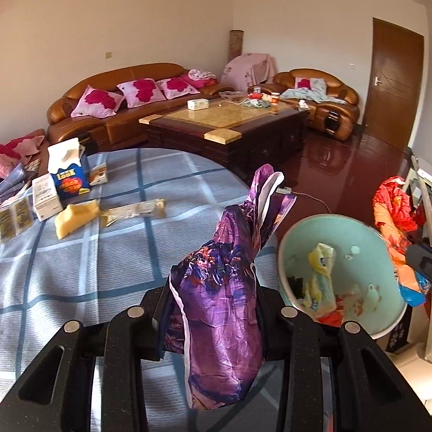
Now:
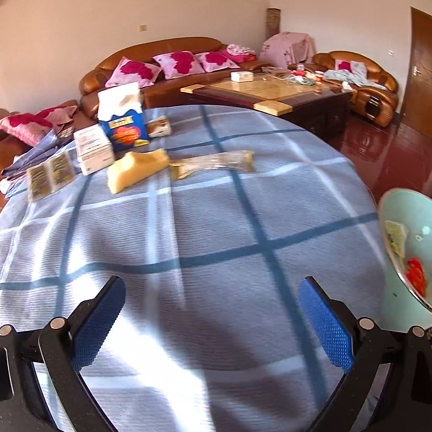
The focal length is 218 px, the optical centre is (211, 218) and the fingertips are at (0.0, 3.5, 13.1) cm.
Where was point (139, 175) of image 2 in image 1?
[77, 223]
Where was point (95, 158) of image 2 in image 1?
[46, 207]
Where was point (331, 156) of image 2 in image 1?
[238, 194]
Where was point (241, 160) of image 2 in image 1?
[154, 208]
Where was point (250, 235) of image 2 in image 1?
[149, 273]
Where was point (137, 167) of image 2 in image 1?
[75, 218]
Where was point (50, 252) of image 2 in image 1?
[16, 285]
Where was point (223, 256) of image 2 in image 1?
[128, 290]
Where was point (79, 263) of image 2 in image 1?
[35, 294]
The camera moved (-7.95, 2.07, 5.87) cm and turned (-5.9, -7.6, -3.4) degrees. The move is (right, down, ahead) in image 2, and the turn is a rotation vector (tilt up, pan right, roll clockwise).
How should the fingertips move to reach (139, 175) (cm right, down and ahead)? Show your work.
In image 1: (77, 223)
Lens distortion: too large to triangulate
Estimated depth: about 26.5 cm
Right of the camera: about -9.2 cm
Down from the camera: about -5.5 cm
Offset = (right, down, depth) - fingertips = (-9.2, -5.5, 26.5) - (0.0, 3.5, 13.1) = (-9.2, -9.0, 13.4) cm
Between the fingers? no
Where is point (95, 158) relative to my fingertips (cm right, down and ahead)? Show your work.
In image 1: (46, 207)
Lens distortion: too large to triangulate
Estimated depth: about 28.8 cm
Right of the camera: about -17.7 cm
Down from the camera: about -9.1 cm
Offset = (right, down, depth) - fingertips = (-17.7, -9.1, 28.8) - (0.0, 3.5, 13.1) = (-17.7, -12.6, 15.7) cm
Between the fingers? no
